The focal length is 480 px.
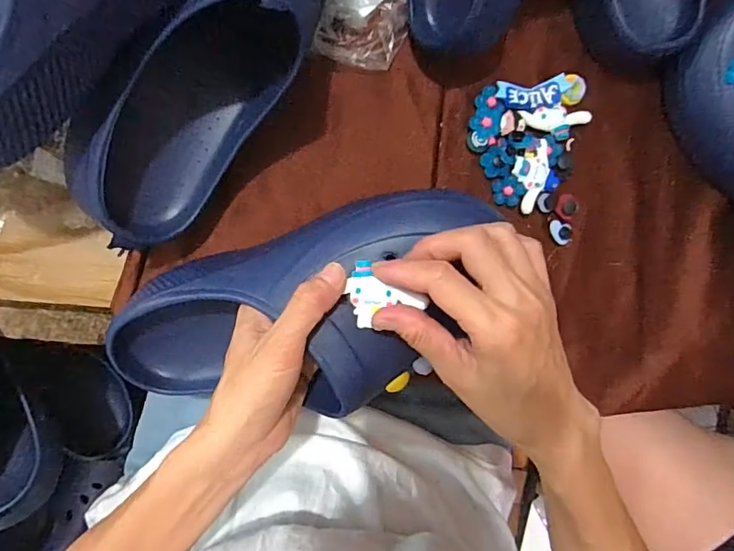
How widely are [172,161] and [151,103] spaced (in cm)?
3.9

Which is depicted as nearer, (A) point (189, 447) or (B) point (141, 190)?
(A) point (189, 447)

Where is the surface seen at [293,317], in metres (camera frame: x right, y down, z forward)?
(-0.039, 0.022, 0.254)

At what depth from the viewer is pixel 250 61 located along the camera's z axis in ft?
1.051

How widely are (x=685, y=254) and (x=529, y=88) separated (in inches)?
7.78

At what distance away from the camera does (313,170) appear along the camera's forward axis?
1.236 ft

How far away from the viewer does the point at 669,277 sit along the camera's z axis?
1.356 feet

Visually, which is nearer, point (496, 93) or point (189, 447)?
point (189, 447)

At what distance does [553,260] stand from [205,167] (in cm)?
28.4

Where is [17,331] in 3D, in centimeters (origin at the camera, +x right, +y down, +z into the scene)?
(-27.6, 4.4, 37.9)

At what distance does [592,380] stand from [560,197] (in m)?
0.158

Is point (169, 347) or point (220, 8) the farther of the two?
point (169, 347)

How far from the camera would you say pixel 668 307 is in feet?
1.359

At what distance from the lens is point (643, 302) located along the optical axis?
0.415m

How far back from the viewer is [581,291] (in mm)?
408

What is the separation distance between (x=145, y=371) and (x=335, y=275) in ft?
0.570

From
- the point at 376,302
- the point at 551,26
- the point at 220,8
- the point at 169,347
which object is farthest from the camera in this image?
the point at 551,26

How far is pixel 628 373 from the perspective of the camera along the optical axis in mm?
414

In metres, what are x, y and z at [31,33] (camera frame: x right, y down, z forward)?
(-0.148, -0.107, 0.212)

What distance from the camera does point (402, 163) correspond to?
383mm

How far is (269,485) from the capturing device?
15.22 inches

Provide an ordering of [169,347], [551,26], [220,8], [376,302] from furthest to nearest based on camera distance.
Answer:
1. [551,26]
2. [169,347]
3. [220,8]
4. [376,302]

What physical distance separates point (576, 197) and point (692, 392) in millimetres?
203
